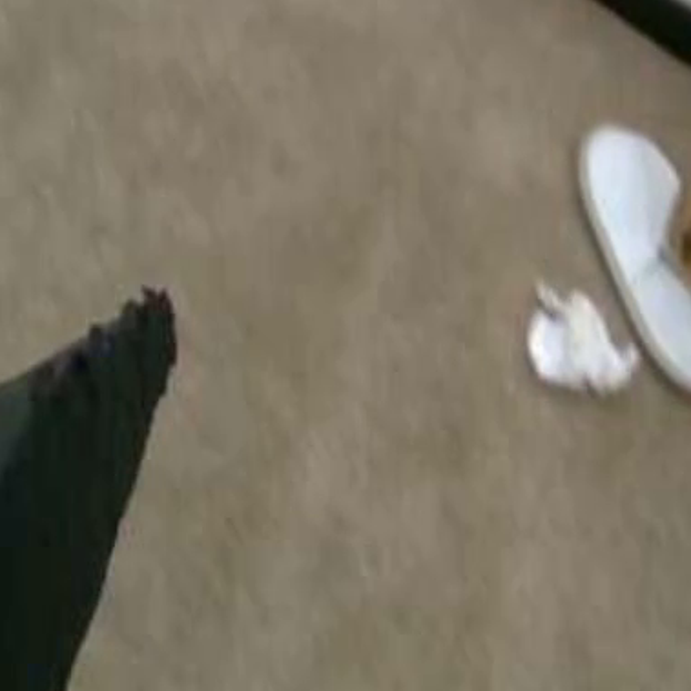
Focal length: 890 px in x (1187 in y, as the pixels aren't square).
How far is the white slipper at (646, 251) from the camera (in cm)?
82.1
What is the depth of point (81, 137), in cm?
67.4
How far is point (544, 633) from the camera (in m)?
0.59
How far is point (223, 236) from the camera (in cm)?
67.3
